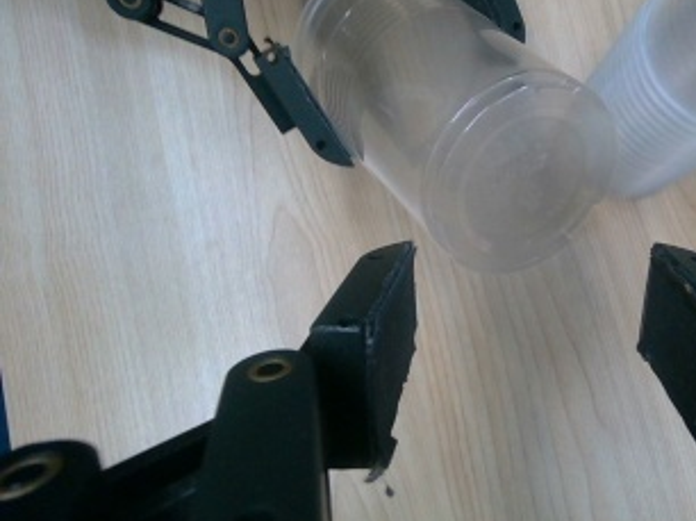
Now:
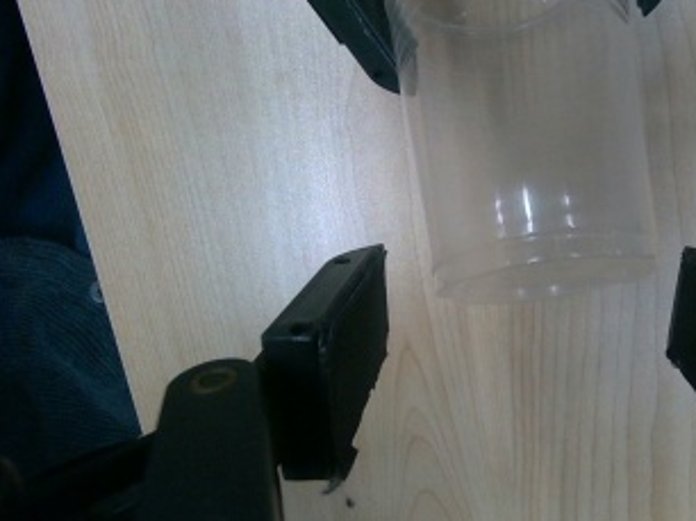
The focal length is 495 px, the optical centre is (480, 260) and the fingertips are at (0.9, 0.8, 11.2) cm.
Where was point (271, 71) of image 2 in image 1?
[202, 242]
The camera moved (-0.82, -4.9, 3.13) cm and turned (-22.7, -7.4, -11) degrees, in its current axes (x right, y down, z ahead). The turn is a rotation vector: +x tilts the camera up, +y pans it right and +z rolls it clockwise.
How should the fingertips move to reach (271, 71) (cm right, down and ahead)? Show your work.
In image 1: (202, 242)
Lens distortion: small
With the camera's turn undone = (202, 242) rotated by (22.7, 7.4, 11) degrees = (282, -12)
Parallax in y = -12 − 71 = -83 px
Pixels from centre = -12 − 260 = -272 px
Depth = (focal length × move down − pixels from centre × move ahead) / parallax = (495 × (-4.9) − (-272) × 3.13) / (-83) = (-2425.5 − (-851.36)) / (-83) = -1574.14 / (-83) = 19.0 cm
Right of the camera = (x − centre x) × depth / focal length = (271 − 480) × 19.0 / 495 = -8.0 cm
Down from the camera = (y − centre y) × depth / focal length = (71 − 260) × 19.0 / 495 = -7.3 cm
From the fingertips = (right, down, depth) − fingertips = (-8.0, -7.3, 19.0) − (0.9, 0.8, 11.2) = (-8.9, -8.1, 7.8) cm
Would closing now pinch that exact spot? no
